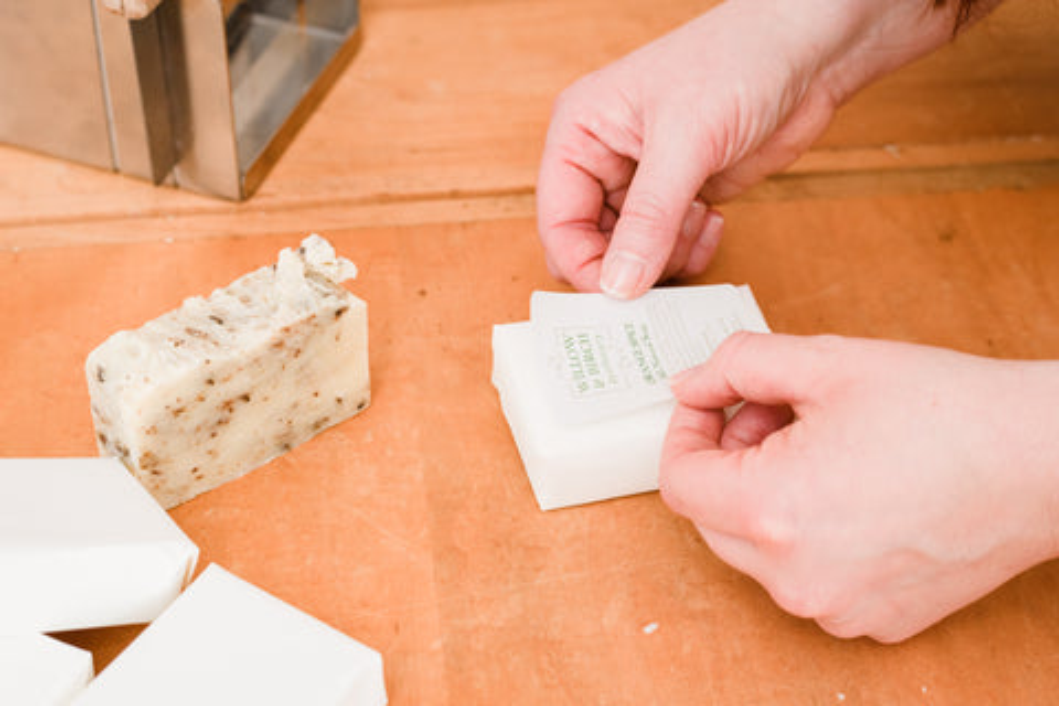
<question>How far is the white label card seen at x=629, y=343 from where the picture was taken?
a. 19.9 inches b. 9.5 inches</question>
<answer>a</answer>
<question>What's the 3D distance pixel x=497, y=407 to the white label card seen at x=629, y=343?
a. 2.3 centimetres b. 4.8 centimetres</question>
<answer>b</answer>
